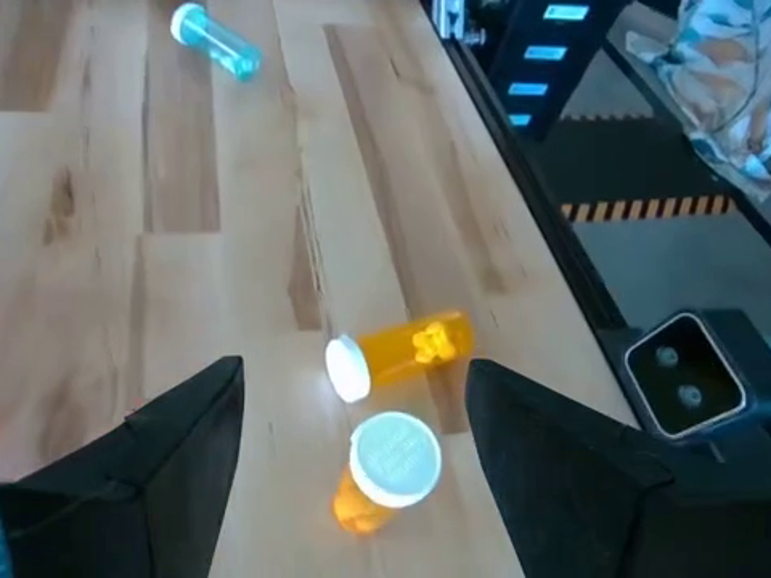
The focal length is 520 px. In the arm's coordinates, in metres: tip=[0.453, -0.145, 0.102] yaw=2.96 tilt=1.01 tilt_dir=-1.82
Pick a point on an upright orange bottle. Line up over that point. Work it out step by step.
Upright orange bottle: at (394, 466)
Where the gripper would land: (313, 523)
Gap right in the picture ≈ 0.017 m
Gap up in the picture ≈ 0.001 m
Picture right, in the arm's axes = (cos(yaw), sin(yaw)) = (cos(2.96), sin(2.96)) = (-0.984, 0.181)
Picture up, in the arm's axes = (-sin(yaw), cos(yaw)) = (-0.181, -0.984)
Move = gap right · picture right + gap up · picture up = 0.017 · (-0.984, 0.181) + 0.001 · (-0.181, -0.984) = (-0.017, 0.002) m
Goal = tip + move = (0.453, -0.145) + (-0.017, 0.002) = (0.436, -0.143) m
Length of the move = √((-0.017)² + 0.002²) = 0.017 m
Lined up to begin with (within 0.02 m)? 0.017 < 0.02, so yes
